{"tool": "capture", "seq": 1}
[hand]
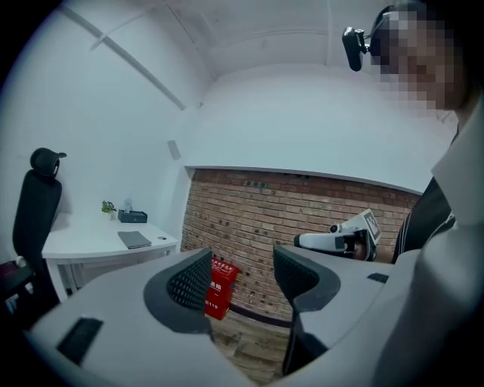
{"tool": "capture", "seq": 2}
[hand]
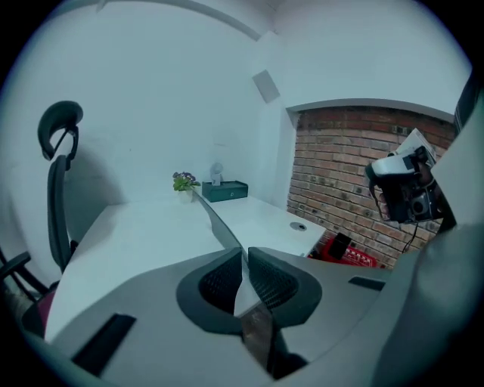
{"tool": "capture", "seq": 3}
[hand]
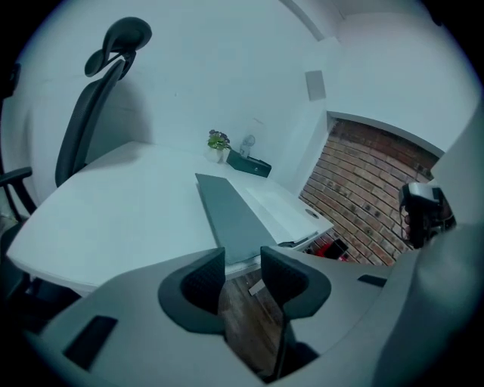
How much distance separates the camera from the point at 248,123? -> 60.1 centimeters
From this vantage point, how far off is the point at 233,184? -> 37.5 centimeters
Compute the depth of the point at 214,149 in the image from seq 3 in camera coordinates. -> 49.2 centimeters
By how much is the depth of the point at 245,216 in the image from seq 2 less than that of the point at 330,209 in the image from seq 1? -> 30.5 centimeters
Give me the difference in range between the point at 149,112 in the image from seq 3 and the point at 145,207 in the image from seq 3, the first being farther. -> 20.6 centimeters
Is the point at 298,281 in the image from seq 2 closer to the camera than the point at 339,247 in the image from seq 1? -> yes
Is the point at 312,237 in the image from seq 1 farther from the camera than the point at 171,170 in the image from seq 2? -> no
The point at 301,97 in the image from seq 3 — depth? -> 64.1 centimeters
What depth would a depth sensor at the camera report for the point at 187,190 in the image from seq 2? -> 48.5 centimeters
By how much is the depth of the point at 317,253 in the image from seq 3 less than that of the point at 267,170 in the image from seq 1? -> 31.8 centimeters
